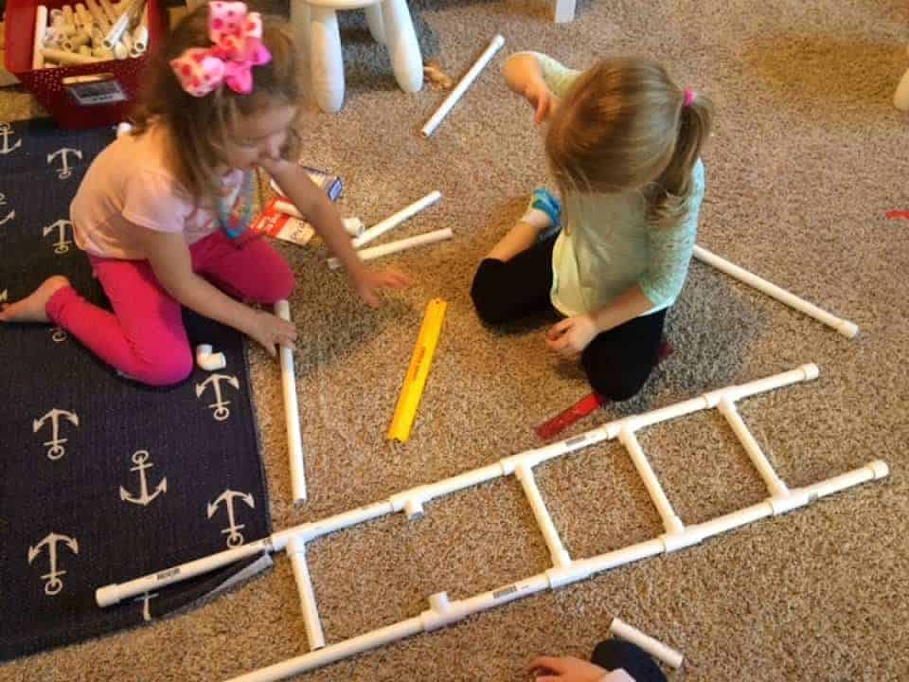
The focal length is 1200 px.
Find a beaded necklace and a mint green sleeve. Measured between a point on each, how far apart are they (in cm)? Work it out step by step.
Beaded necklace: pixel (238, 209), depth ≈ 194.4 cm
Mint green sleeve: pixel (672, 250), depth ≈ 183.8 cm
Difference in the image plane ≈ 68.8 cm
Depth difference = 194.4 − 183.8 = 10.6 cm
Straight-line distance = √(difference in the image plane² + depth difference²) = √(68.8² + 10.6²) = 69.6 cm
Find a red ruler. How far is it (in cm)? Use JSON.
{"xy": [584, 405], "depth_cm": 204.1}
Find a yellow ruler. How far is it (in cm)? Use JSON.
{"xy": [418, 370], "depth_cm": 207.4}
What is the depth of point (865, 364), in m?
2.09
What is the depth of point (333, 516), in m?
1.91
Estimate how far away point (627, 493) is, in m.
1.96
